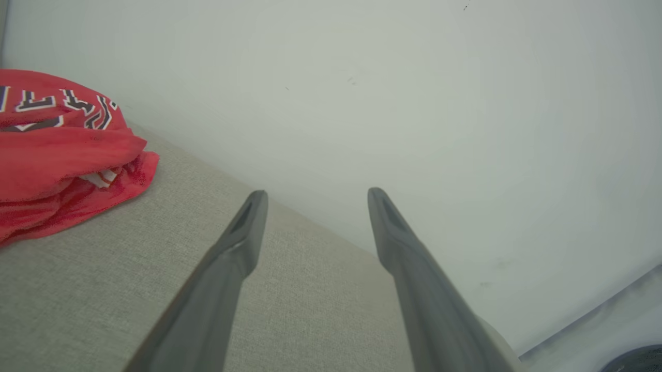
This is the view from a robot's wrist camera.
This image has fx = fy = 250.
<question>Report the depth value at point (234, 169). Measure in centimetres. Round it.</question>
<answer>60</answer>
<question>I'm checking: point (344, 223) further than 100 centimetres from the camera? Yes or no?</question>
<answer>no</answer>
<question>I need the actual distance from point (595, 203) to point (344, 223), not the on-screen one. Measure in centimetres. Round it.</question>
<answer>76</answer>
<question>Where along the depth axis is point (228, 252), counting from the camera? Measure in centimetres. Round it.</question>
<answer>7</answer>
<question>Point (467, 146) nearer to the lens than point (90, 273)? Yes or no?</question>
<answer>no</answer>
